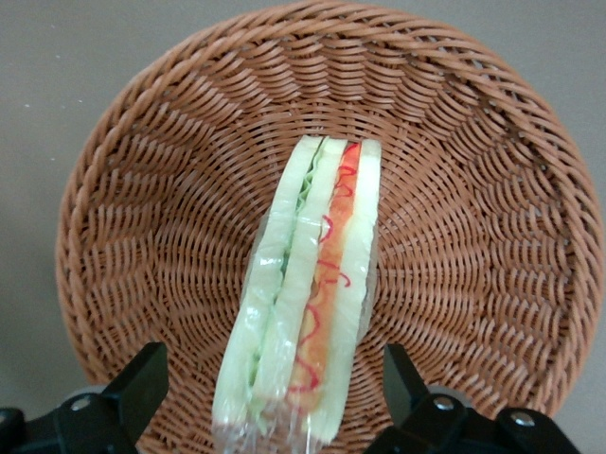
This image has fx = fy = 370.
For alignment with the sandwich located at (x=312, y=284), is a rightward move of the end effector required?
1. No
2. Yes
2

From the camera, how far is the sandwich located at (x=312, y=284)?
1. 6 inches
2. 3 inches
3. 1 inch
1

Check the wrist cam and decide if the hand goes up or down to aim at the sandwich located at (x=312, y=284).
1. up
2. down
1

